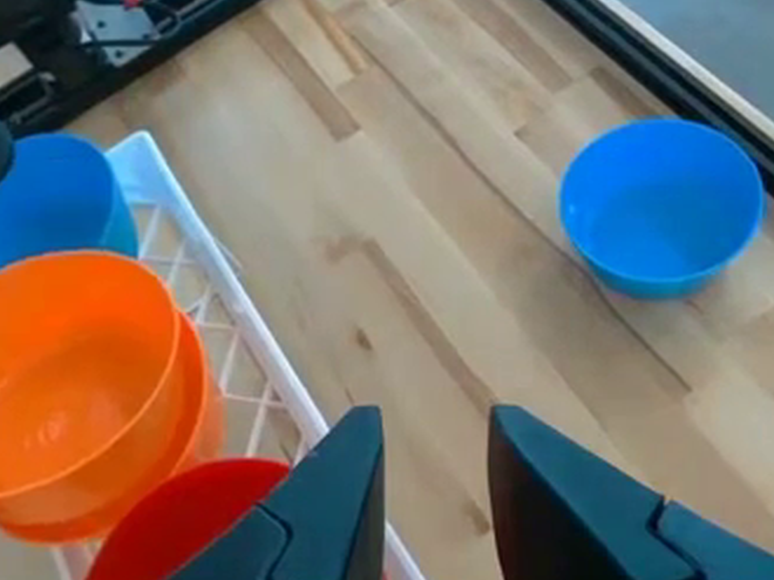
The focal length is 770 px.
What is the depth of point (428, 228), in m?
0.56
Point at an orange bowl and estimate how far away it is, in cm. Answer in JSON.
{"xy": [62, 355], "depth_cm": 34.0}
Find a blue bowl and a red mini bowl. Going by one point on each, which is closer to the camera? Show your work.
Blue bowl: at (660, 191), depth ≈ 50.6 cm
Red mini bowl: at (186, 513), depth ≈ 30.3 cm
Compare the depths: 30.3 < 50.6
Answer: red mini bowl
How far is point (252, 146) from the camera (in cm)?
63.6
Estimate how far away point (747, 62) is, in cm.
154.2
